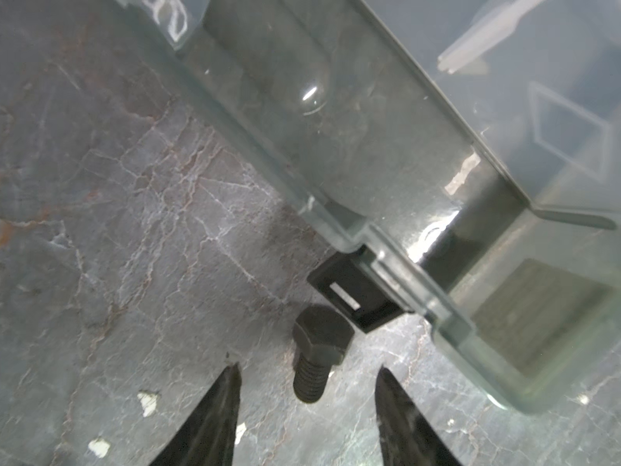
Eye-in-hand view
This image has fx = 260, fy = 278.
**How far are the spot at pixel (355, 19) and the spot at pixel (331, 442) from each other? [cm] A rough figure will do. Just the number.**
17

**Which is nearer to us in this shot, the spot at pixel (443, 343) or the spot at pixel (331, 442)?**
spot at pixel (443, 343)

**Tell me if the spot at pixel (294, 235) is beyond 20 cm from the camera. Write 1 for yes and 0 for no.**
0

